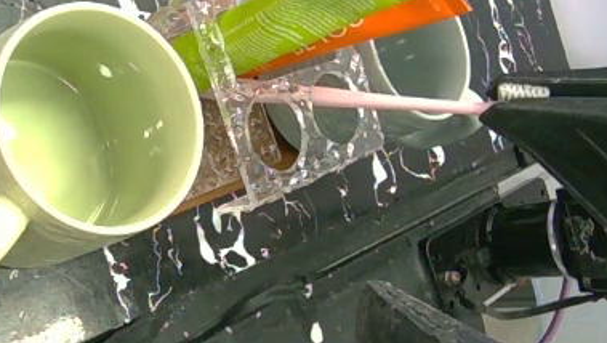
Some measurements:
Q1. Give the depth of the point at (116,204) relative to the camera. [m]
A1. ~0.311 m.

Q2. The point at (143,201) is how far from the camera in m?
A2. ~0.284 m.

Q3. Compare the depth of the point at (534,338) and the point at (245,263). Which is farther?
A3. The point at (534,338).

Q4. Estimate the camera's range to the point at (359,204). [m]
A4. ~0.528 m.

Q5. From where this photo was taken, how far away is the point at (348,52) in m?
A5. ~0.371 m.

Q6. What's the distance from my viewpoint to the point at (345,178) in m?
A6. ~0.520 m.

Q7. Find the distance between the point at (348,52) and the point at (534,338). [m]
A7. ~0.396 m.

